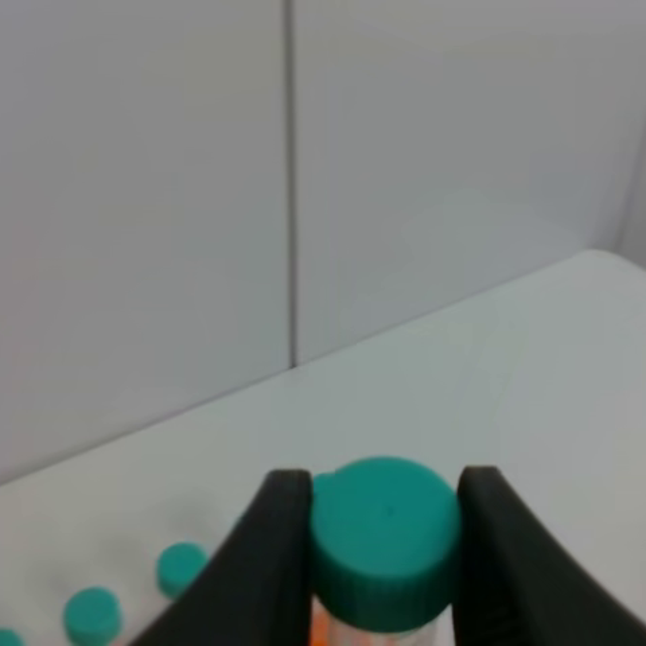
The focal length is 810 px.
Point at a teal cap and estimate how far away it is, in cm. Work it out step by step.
Position in the image: (385, 512)
Endpoints: (312, 545), (458, 545)
Apparent size = 458 − 312 = 146 px
Actual size ≈ 1.8 cm
Depth = focal length × actual size ÷ apparent size = 810 × 1.8 ÷ 146 = 10.0 cm
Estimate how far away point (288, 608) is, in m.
0.089
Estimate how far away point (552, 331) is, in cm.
70.7
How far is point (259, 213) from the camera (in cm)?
53.6
